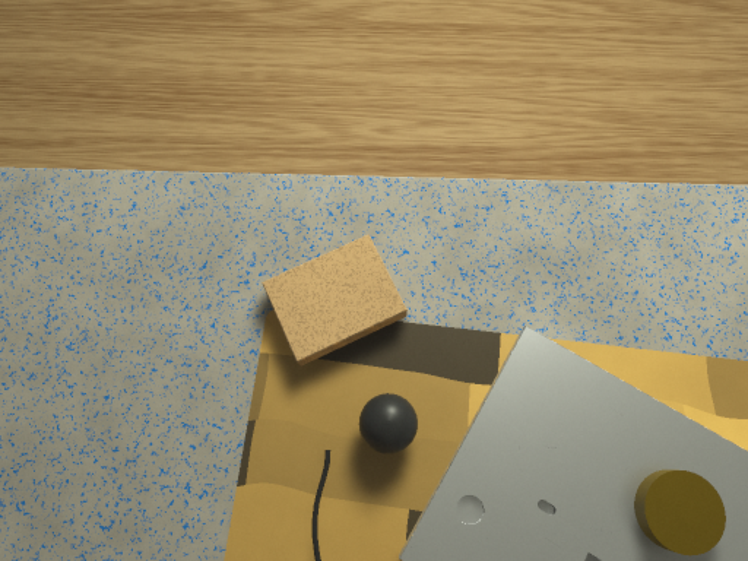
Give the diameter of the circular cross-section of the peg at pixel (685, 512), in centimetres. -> About 5 centimetres
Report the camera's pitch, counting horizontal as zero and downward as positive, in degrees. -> About 74 degrees
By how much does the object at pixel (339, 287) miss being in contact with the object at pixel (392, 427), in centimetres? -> About 5 centimetres
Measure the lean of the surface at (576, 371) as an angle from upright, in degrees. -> About 90 degrees
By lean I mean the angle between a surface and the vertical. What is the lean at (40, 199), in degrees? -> About 90 degrees
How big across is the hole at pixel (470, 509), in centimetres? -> About 2 centimetres
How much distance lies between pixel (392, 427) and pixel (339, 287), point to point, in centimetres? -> About 11 centimetres
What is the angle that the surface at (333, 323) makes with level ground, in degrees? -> About 0 degrees
